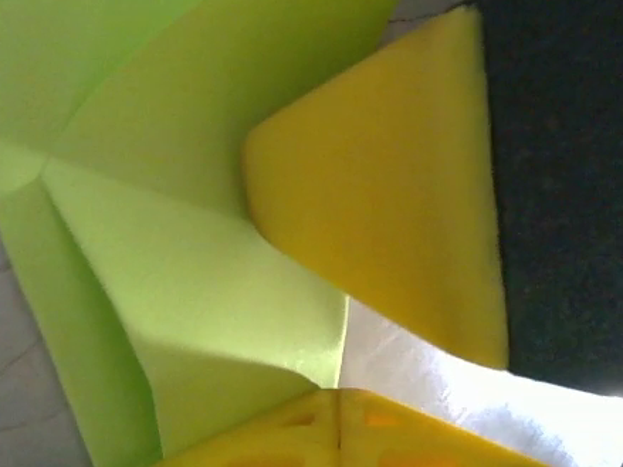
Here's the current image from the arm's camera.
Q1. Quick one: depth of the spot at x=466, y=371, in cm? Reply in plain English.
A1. 12.2 centimeters or so.

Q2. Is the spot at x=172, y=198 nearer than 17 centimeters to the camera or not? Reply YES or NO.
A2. YES.

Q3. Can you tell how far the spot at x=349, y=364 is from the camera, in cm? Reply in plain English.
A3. I'd estimate 9.9 centimeters.

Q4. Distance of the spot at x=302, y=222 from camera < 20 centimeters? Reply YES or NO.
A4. YES.

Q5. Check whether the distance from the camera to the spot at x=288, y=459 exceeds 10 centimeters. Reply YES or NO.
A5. NO.

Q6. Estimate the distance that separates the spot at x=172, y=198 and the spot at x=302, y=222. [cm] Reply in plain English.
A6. Straight line: 1.8 centimeters.

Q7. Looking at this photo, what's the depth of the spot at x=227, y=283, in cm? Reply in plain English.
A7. It's roughly 8.0 centimeters from the lens.

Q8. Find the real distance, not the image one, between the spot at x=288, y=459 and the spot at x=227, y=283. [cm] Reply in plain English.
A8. Looks like 2.5 centimeters.

